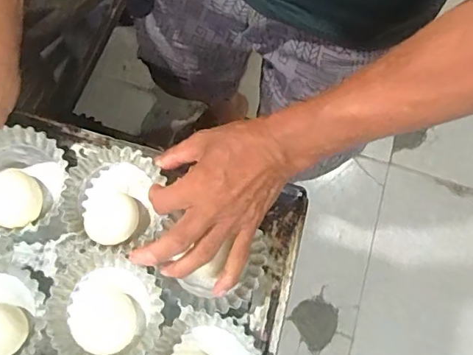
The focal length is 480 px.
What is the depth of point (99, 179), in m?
0.450
